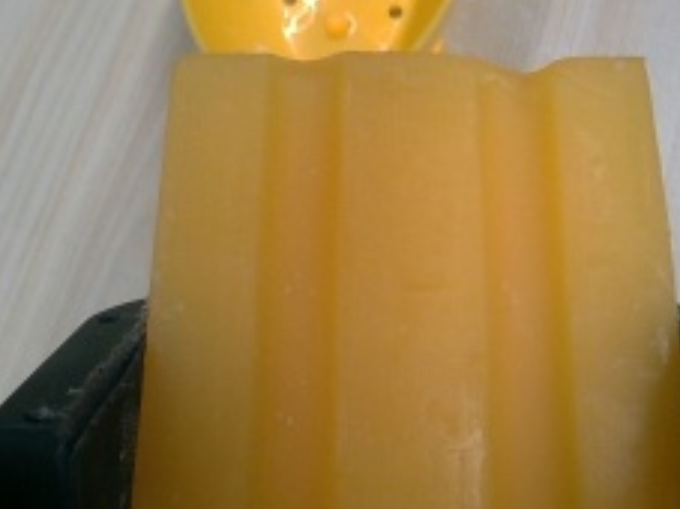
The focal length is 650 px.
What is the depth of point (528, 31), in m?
0.209
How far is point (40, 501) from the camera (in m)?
0.065
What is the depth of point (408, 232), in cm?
8.1
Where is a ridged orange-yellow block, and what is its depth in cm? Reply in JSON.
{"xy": [414, 495], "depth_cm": 7.5}
